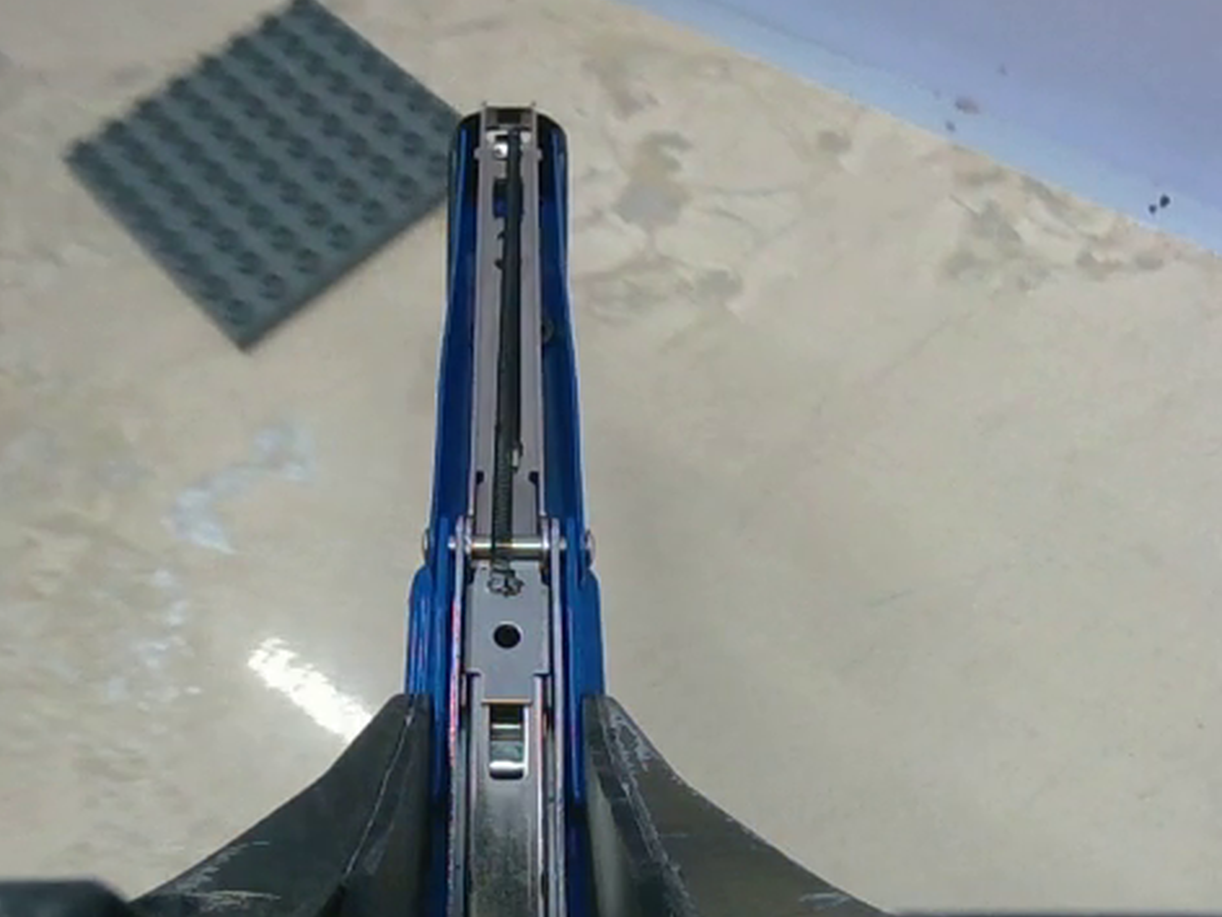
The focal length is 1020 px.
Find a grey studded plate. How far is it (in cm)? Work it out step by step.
Location: (280, 159)
Opposite edges: (150, 254), (398, 67)
Span in pixels = sqrt((398 - 150)^2 + (254 - 67)^2) = 311 px
Physical span ≈ 12.5 cm
Distance from the camera = focal length * physical span / span in pixels = 1020 * 12.5 / 311 = 41.0 cm
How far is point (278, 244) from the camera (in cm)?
38.0
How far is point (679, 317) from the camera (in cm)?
36.4
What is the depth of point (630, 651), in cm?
31.9
